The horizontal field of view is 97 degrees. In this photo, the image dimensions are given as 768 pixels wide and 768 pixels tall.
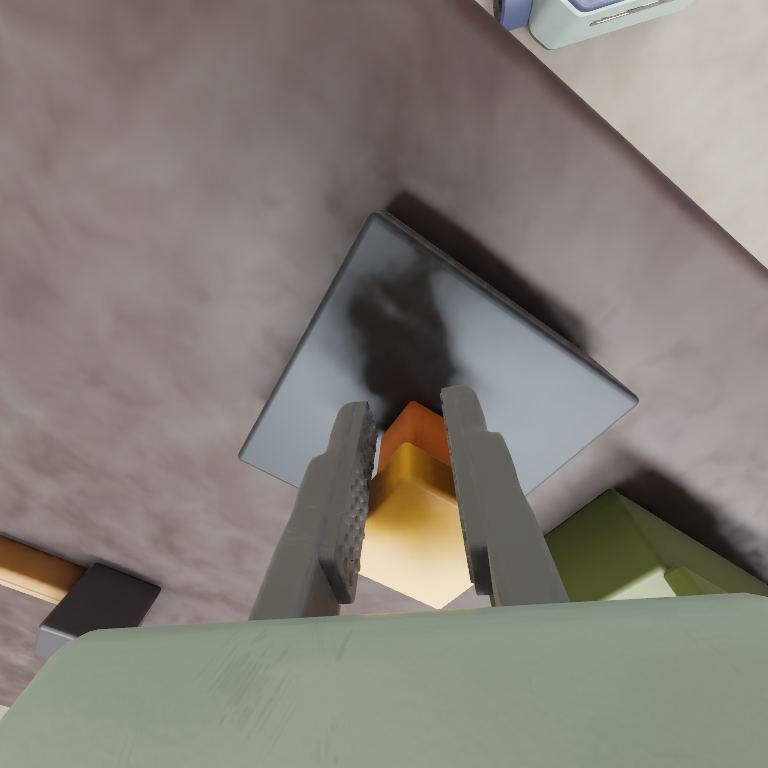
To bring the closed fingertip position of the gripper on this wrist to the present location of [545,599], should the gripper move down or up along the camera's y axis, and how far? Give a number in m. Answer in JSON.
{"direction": "down", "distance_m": 0.030}

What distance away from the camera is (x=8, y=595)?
0.328m

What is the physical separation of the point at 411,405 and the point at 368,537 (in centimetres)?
5.7

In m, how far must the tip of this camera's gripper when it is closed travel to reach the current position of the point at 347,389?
0.026

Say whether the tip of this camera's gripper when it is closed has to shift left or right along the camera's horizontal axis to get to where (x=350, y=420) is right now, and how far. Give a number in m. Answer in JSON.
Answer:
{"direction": "left", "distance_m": 0.020}

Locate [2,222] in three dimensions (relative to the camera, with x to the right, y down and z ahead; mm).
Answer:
(-185, -78, 164)

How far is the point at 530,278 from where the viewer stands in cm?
16.0

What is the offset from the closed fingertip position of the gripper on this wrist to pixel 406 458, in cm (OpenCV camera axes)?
(-0.3, 1.8, -4.3)

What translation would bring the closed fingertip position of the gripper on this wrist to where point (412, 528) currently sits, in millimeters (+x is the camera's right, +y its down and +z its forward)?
(-2, 39, -39)

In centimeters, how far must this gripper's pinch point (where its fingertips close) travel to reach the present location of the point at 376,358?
1.8

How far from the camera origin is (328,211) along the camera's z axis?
152mm

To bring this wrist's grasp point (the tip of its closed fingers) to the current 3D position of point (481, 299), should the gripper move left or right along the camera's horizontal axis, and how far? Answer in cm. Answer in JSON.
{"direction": "right", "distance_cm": 2.5}

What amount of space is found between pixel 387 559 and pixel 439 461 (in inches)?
1.34

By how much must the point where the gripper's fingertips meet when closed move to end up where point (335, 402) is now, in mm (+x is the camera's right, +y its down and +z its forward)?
(-31, 6, 12)

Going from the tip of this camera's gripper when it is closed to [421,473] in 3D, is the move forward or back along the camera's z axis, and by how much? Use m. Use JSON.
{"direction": "back", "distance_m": 0.045}

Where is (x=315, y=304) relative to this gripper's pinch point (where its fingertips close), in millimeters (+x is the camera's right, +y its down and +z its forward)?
(-45, -43, 38)

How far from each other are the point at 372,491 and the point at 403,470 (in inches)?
0.66

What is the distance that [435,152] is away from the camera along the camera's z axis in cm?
13.9

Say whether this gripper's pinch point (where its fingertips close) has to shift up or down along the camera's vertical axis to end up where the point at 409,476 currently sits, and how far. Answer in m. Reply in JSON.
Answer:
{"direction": "down", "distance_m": 0.022}

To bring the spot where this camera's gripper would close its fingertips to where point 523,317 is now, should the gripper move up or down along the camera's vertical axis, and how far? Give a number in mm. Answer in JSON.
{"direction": "up", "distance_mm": 27}
